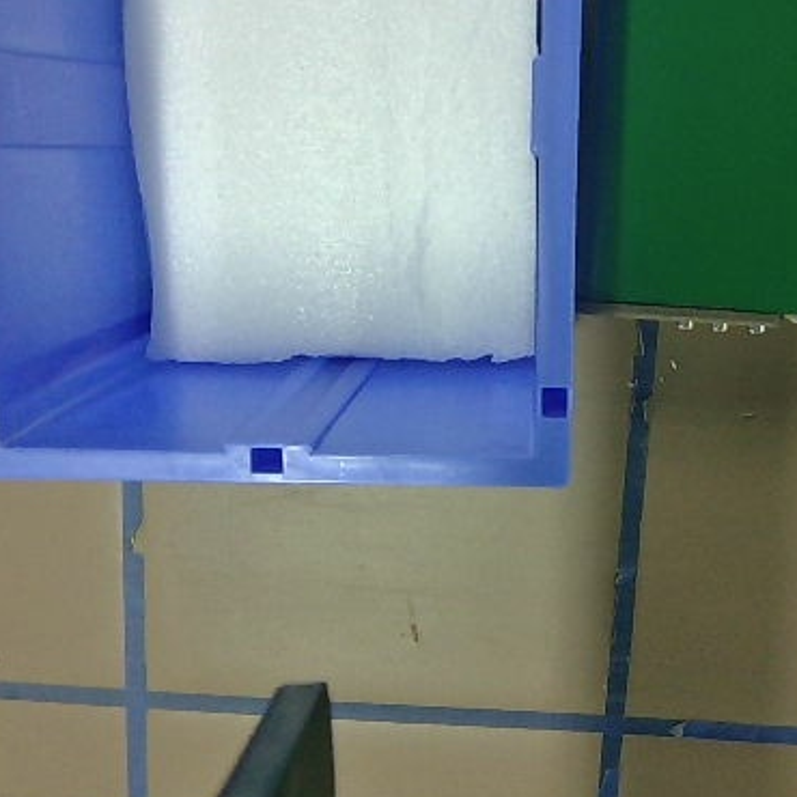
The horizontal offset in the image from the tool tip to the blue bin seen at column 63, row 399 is 19.4 centimetres to the left.
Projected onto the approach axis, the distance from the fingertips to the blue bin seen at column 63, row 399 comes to 20.9 centimetres.
